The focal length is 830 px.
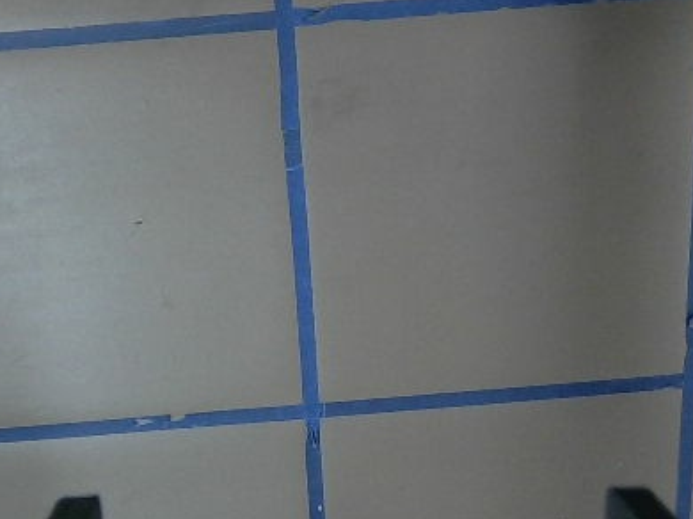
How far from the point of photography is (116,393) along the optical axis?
50.7 centimetres

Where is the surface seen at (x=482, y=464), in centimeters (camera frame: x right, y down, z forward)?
(8.6, 13.0, 54.3)

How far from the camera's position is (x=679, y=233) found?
1.663ft

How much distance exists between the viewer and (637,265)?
0.51 m

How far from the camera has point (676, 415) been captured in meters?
0.54

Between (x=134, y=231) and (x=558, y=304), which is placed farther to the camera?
(x=558, y=304)

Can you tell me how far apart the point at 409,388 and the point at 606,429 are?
13.0cm

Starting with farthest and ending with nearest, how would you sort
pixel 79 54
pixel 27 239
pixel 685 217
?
pixel 685 217
pixel 27 239
pixel 79 54

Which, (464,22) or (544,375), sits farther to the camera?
(544,375)

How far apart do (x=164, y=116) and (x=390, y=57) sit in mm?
131

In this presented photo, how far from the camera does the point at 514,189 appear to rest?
1.605 ft

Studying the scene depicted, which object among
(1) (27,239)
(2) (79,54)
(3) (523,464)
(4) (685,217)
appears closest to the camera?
(2) (79,54)

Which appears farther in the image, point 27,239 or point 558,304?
point 558,304

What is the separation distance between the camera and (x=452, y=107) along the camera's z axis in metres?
0.47

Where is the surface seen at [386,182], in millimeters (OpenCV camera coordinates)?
(23, -45, 481)

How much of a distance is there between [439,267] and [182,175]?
16.2 centimetres

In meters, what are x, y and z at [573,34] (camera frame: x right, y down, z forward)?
(0.126, -0.126, 0.465)

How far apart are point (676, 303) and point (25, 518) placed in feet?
1.41

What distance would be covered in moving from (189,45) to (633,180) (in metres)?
0.27

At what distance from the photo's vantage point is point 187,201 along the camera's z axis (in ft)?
1.55

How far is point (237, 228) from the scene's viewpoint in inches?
18.96

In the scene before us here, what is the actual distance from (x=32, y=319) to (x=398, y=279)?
221 mm

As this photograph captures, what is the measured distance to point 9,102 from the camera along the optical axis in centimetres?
44.8
